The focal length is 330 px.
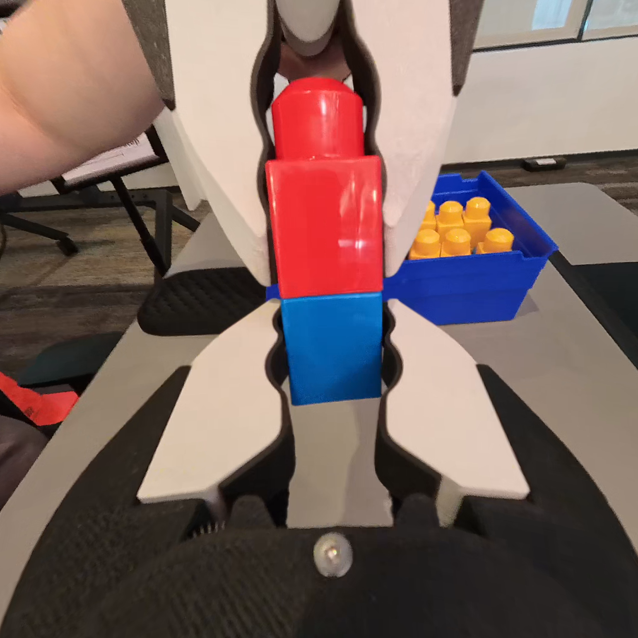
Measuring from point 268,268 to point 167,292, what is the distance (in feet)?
1.378

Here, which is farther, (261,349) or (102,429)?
(102,429)

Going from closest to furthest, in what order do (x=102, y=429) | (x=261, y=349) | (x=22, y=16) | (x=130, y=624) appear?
(x=130, y=624) → (x=261, y=349) → (x=22, y=16) → (x=102, y=429)

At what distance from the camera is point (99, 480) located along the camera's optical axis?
6.7 centimetres

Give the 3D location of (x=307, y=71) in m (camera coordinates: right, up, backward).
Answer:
(-0.004, 0.103, -0.140)

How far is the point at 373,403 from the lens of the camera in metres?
0.323

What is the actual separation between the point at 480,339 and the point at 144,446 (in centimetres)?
36.5

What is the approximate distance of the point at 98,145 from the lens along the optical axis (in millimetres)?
295

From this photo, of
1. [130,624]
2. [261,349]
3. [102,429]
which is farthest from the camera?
[102,429]

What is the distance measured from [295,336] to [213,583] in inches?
2.63

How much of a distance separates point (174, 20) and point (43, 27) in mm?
226

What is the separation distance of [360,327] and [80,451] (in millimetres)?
349

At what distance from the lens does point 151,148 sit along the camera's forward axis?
2.727 ft

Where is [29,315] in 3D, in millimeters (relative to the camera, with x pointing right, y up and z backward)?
(-1467, 15, -1804)

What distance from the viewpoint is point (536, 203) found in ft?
1.900

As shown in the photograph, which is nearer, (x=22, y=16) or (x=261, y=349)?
(x=261, y=349)

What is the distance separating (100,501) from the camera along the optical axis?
2.49 inches

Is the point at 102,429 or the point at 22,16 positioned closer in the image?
the point at 22,16

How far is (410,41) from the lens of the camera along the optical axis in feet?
0.296

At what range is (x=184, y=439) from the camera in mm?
74

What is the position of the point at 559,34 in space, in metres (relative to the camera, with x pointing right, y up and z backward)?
(1.617, 1.899, -2.151)

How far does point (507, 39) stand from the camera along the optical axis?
7.198 feet
